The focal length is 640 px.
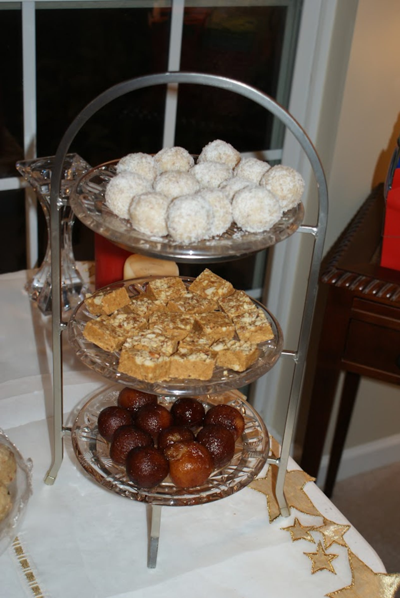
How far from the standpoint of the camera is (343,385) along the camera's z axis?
6.83 feet

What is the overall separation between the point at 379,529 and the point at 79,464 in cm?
140

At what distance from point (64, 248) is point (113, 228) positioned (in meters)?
0.69

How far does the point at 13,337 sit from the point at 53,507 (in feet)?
1.59

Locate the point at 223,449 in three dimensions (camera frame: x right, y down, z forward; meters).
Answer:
(0.03, 0.21, 0.88)

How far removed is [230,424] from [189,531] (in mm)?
170

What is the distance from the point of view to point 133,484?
0.85 m

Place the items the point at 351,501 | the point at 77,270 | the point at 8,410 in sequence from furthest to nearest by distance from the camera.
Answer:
the point at 351,501, the point at 77,270, the point at 8,410

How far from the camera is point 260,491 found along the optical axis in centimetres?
102

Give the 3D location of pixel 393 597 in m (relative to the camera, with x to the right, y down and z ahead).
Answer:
(0.26, 0.41, 0.87)

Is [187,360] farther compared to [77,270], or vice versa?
[77,270]

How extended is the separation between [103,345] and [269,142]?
52.3 inches

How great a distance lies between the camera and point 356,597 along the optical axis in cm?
86

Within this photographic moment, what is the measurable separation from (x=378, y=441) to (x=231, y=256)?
1.79 m

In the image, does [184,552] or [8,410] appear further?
[8,410]

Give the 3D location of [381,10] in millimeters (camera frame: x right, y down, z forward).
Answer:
(468, -743, 1644)

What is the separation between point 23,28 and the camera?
1.49 meters

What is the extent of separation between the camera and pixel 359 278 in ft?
4.77

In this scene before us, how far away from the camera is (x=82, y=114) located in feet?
2.43

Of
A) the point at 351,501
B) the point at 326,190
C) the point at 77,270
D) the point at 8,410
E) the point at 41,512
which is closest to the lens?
the point at 326,190

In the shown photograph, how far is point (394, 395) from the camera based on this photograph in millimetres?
2188

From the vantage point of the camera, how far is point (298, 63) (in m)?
1.82

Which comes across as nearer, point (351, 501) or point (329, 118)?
point (329, 118)
